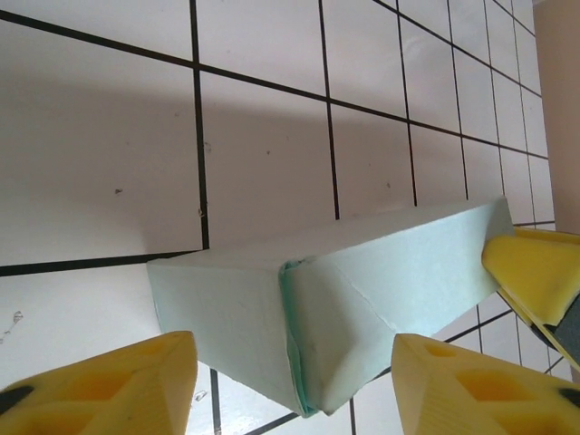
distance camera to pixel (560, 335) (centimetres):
13.9
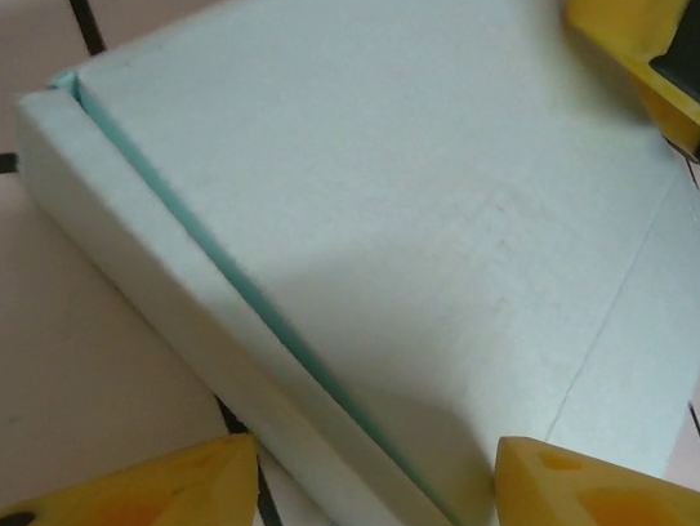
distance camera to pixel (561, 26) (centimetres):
14.5
